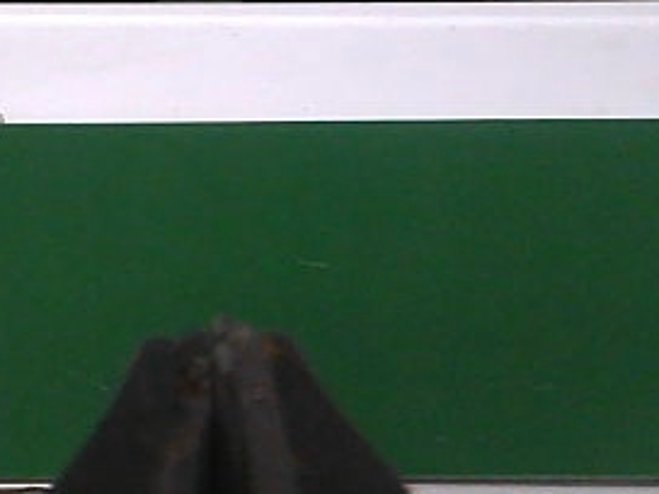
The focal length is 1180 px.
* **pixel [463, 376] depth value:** 36.7 cm
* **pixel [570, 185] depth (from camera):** 42.5 cm
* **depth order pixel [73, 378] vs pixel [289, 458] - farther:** pixel [73, 378]
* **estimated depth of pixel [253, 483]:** 9.0 cm
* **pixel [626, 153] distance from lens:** 43.7 cm
